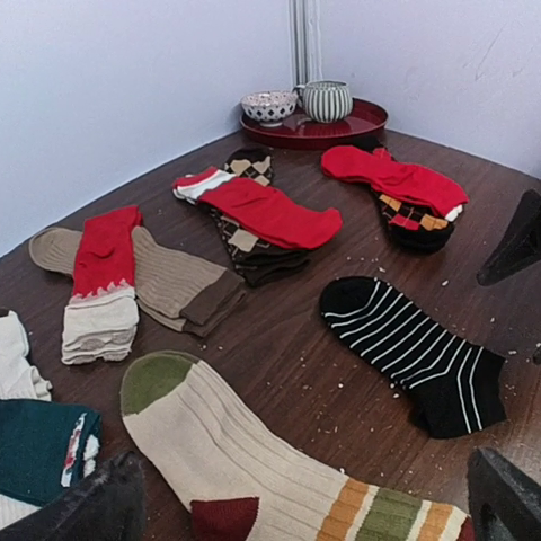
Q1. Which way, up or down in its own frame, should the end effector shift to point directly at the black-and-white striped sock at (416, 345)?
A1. Go down.

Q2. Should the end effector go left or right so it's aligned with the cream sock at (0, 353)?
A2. The cream sock at (0, 353)? left.

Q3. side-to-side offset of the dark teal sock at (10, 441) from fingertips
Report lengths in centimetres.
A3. 24.4 cm left.

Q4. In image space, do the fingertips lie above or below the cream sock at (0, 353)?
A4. In the photo, the fingertips are below the cream sock at (0, 353).

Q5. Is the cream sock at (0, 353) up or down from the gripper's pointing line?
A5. It's down in the gripper's frame.

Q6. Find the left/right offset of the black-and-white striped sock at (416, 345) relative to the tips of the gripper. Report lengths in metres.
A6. Maybe 0.094 m right.

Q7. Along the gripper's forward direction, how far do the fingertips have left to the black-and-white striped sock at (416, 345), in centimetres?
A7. Roughly 20.0 cm.

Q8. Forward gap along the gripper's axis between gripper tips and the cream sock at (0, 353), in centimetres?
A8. About 17.9 cm along the axis.

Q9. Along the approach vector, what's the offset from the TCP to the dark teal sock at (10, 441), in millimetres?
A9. 87 mm in the pointing direction.

